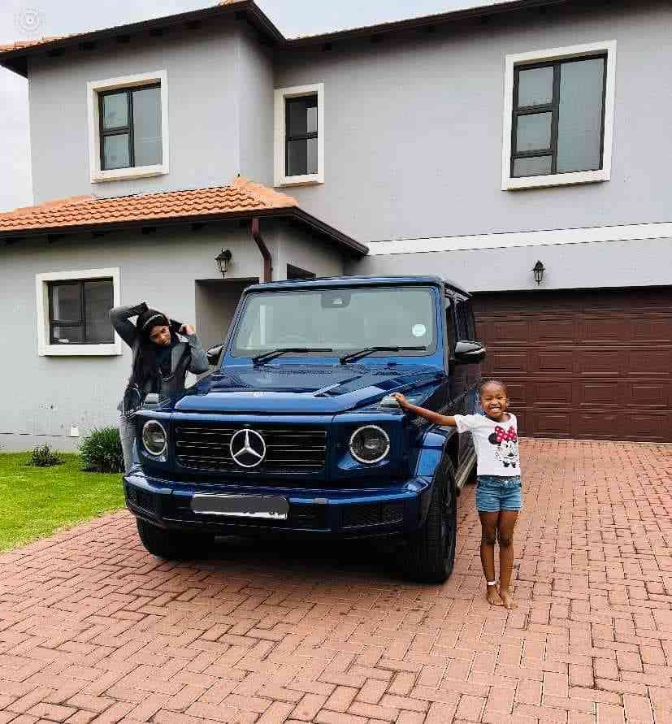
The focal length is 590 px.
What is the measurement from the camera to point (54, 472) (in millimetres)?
7941

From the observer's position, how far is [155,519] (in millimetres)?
3631

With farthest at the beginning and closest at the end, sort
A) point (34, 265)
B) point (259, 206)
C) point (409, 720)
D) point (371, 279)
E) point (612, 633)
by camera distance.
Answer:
point (34, 265)
point (259, 206)
point (371, 279)
point (612, 633)
point (409, 720)

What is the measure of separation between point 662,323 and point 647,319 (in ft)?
0.78

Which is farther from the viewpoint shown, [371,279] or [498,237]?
[498,237]

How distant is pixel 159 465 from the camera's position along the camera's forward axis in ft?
12.2

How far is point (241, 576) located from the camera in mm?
4156

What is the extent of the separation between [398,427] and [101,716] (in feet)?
6.47

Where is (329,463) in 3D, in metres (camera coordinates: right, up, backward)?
(-0.04, -0.57, -3.34)

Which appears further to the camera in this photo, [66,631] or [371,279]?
[371,279]

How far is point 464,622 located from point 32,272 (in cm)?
893

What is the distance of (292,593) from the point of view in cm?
388

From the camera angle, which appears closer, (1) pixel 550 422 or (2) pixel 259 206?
(2) pixel 259 206

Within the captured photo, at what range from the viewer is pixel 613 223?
9570 millimetres

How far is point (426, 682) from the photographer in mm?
2842

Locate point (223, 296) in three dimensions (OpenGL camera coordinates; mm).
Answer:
(-1848, 1064, -9703)

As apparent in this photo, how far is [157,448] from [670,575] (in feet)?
12.1

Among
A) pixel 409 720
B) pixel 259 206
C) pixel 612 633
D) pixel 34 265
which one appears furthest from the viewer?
pixel 34 265

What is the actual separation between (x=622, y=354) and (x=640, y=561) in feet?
19.9

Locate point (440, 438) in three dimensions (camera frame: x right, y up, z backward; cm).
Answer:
(66, -49, -377)

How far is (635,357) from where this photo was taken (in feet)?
32.1

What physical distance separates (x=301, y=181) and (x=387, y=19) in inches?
123

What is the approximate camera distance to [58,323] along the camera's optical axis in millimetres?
9773
